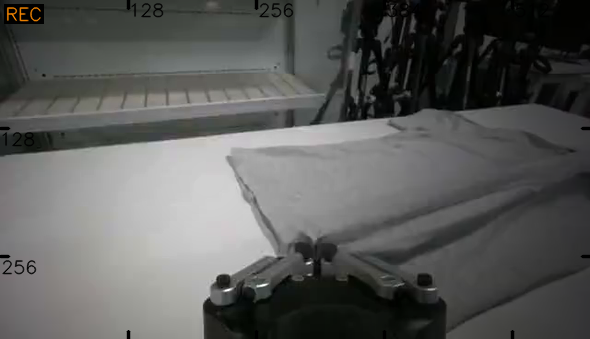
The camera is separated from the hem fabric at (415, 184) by 43.0 cm.
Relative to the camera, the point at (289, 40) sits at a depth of 120.6 cm.
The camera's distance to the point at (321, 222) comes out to 35.0 cm.
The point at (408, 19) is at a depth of 111.9 cm.
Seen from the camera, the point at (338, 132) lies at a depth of 58.4 cm.
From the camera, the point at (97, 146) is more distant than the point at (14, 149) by 21.2 cm.
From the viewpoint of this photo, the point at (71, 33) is 96.1 cm away.
